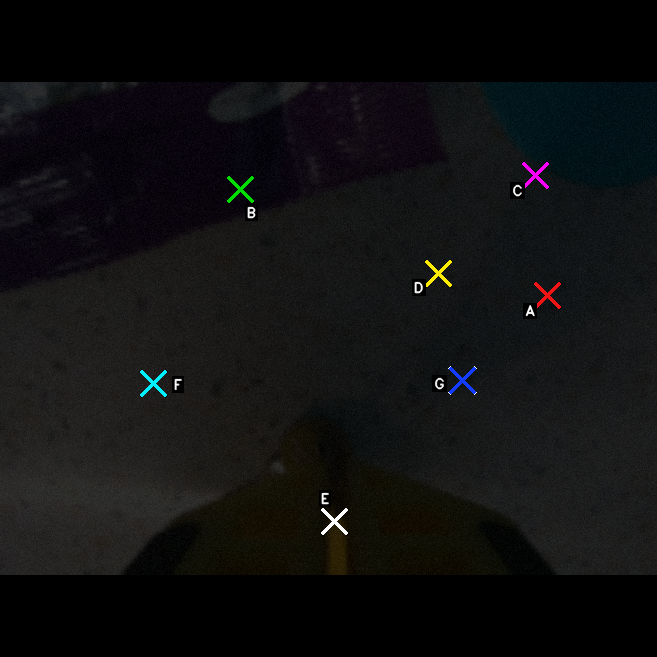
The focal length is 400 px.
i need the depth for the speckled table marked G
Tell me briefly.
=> About 10 cm.
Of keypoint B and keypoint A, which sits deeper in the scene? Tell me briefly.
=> It's keypoint A.
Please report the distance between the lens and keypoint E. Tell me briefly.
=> It's about 9 cm away.
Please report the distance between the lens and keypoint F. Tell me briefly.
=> Keypoint F sits about 9 cm away.
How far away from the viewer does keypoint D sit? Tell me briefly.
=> Roughly 10 cm from the viewpoint.
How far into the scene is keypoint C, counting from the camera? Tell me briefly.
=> 10 cm or so.
